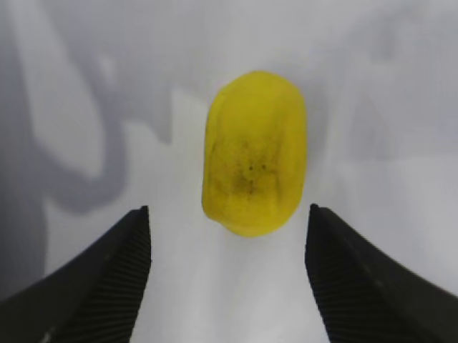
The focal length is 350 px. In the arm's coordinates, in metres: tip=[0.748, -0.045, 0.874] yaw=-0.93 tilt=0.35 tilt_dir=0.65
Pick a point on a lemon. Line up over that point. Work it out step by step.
Lemon: pixel (255, 153)
Going straight down, the gripper lands at: (226, 221)
Gap right in the picture ≈ 0.011 m
Gap up in the picture ≈ 0.027 m
Picture right, in the arm's axes = (cos(yaw), sin(yaw)) = (cos(-0.93), sin(-0.93)) = (0.598, -0.802)
Picture up, in the arm's axes = (-sin(yaw), cos(yaw)) = (0.802, 0.598)
Move = gap right × picture right + gap up × picture up = 0.011 × (0.598, -0.802) + 0.027 × (0.802, 0.598) = (0.028, 0.007) m
New position = tip + move = (0.748, -0.045) + (0.028, 0.007) = (0.776, -0.038) m
Distance to move = √(0.028² + 0.007²) = 0.029 m
Lined up before moving (within 0.02 m)? 0.029 ≥ 0.02, so no
